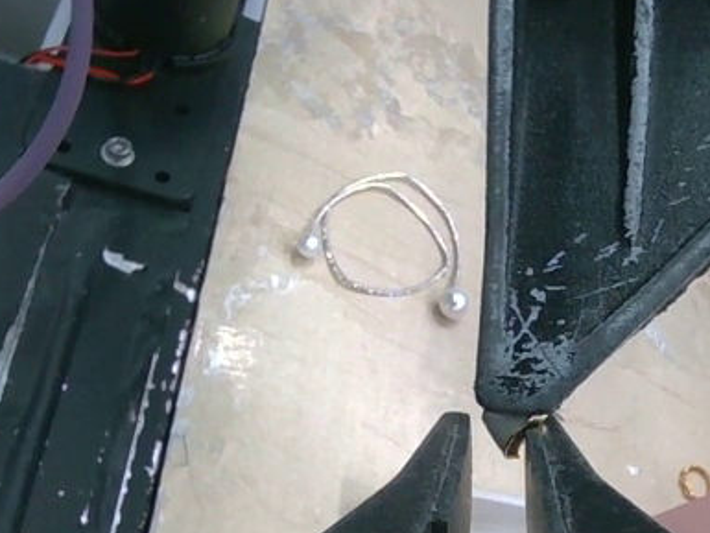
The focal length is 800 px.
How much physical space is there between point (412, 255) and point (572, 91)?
0.286m

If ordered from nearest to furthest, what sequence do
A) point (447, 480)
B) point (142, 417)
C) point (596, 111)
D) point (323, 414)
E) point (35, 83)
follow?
point (447, 480), point (596, 111), point (142, 417), point (323, 414), point (35, 83)

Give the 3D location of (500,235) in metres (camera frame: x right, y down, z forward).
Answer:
(0.024, -0.005, 0.130)

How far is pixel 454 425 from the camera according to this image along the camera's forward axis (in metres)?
0.131

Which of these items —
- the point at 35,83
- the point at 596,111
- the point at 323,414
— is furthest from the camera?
the point at 35,83

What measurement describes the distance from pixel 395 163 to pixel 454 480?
13.68 inches

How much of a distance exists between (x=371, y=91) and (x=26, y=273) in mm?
208

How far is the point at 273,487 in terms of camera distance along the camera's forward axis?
33.3 centimetres

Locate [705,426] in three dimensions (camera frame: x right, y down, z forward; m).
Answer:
(0.196, 0.089, 0.420)

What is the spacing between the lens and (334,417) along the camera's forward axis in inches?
14.03

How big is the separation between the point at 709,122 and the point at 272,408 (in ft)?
0.854

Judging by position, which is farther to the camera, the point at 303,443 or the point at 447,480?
the point at 303,443

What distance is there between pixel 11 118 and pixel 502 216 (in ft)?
0.976

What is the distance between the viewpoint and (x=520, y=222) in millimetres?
130

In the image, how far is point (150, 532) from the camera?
0.311m

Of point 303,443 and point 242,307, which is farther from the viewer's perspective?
point 242,307

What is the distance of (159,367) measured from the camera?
0.342 m

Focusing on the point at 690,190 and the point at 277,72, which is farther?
the point at 277,72

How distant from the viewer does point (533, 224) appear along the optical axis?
0.130 metres

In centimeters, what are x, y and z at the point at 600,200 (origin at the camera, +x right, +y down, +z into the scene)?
(3.9, -1.1, 12.6)

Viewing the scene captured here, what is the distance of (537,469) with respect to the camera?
10.6cm

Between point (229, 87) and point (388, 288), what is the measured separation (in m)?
0.128

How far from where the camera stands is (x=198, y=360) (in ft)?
1.152
